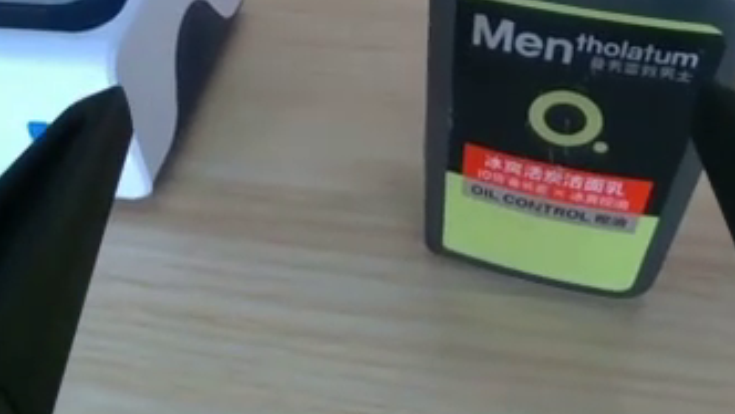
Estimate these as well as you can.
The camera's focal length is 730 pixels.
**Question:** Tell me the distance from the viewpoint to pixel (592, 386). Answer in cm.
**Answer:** 18.4 cm

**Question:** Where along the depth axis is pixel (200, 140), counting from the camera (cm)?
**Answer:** 24.5 cm

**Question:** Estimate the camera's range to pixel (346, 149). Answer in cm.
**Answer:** 23.9 cm

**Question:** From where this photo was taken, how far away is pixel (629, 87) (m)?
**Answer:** 0.142 m

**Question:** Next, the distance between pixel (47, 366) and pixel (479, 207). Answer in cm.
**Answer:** 11.7 cm

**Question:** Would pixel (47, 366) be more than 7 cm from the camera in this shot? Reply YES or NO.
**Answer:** YES

